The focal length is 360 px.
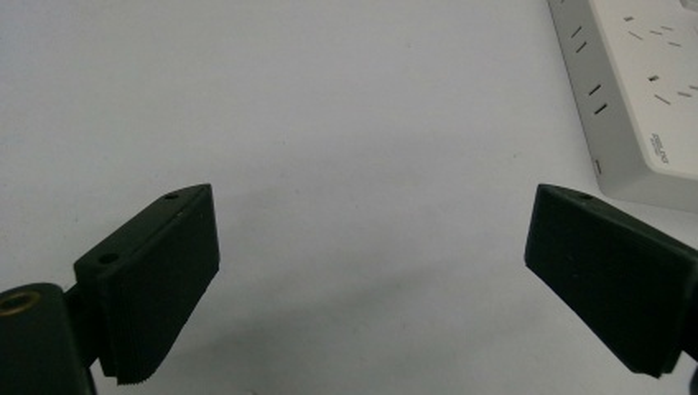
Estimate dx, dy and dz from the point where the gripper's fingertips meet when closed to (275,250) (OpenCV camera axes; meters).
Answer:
(-0.037, 0.017, 0.018)

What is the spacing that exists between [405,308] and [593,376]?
7.2 cm

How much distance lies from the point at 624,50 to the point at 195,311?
0.231 meters

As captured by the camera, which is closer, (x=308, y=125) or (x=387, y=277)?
(x=387, y=277)

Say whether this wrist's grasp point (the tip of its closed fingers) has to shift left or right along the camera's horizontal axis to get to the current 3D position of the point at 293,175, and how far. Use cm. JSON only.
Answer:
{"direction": "left", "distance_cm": 3.2}

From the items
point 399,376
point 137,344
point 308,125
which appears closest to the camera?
point 137,344

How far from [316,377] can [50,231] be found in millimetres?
103

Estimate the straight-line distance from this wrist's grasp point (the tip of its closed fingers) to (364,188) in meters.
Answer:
0.036

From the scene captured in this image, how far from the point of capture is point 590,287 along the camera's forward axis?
0.080m

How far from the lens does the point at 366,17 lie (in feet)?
0.630

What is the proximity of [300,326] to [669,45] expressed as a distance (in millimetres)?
235

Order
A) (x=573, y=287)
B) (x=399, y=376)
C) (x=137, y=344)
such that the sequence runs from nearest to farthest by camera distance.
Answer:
(x=137, y=344) < (x=573, y=287) < (x=399, y=376)

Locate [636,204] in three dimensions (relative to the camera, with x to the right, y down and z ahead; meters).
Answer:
(0.136, 0.003, 0.168)

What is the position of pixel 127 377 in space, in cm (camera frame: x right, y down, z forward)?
(-4.0, 3.3, 6.4)

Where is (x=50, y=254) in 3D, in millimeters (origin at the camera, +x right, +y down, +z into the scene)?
(-99, 19, 117)

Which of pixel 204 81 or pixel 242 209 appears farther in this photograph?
pixel 204 81

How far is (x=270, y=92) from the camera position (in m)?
0.159

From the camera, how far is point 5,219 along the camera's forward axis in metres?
0.120

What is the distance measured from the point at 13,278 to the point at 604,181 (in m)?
0.236

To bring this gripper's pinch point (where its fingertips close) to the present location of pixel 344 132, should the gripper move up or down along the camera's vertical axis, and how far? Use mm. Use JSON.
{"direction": "up", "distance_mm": 31}

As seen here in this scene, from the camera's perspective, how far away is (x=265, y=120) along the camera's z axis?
0.153 meters

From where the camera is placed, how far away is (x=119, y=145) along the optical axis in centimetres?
13.7

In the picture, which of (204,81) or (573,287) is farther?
(204,81)

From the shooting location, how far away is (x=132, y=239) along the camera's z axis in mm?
67

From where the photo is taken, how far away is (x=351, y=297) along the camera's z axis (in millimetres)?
127

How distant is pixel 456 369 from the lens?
0.400 ft
